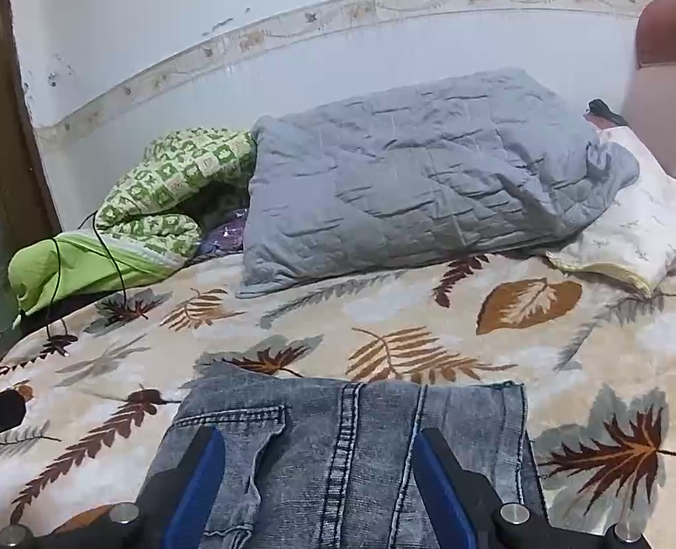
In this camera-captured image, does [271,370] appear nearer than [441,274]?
Yes

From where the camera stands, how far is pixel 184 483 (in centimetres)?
8.0

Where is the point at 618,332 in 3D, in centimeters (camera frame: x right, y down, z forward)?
(28.0, 4.7, 33.0)

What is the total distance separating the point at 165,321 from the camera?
0.591 m

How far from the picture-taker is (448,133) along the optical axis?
60.8 centimetres

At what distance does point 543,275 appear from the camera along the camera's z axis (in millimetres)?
509

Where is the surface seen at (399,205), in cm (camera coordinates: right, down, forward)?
(8.9, -9.9, 57.3)

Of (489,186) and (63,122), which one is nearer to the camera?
(489,186)

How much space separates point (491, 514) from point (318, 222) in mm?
558

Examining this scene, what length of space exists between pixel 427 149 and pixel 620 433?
49.2 cm

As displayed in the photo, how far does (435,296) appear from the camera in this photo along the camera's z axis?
0.511m

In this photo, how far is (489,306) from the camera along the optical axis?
1.496 ft

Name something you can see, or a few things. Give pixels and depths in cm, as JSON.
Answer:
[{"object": "bed", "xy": [637, 337], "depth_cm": 31.9}, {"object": "pants", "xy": [346, 514], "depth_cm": 17.3}, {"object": "grey quilted pillow", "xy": [412, 171], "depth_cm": 59.0}]

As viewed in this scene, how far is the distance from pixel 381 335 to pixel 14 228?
1239 mm

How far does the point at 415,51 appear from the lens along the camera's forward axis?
90.3 cm

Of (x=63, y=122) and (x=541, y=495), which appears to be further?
(x=63, y=122)

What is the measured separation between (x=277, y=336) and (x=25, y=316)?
605 millimetres

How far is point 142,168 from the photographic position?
80.4 centimetres
